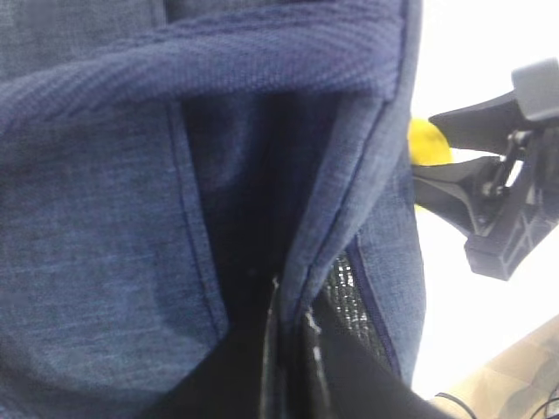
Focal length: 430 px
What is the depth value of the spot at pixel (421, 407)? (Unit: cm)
Estimated at 6.3 cm.
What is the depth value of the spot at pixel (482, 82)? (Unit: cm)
Estimated at 34.9 cm.
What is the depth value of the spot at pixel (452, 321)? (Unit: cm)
Estimated at 37.1 cm.
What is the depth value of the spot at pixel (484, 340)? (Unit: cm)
Estimated at 38.9 cm.
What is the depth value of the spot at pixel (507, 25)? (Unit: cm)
Estimated at 35.3 cm.
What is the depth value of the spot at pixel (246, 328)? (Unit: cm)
Estimated at 8.8 cm.
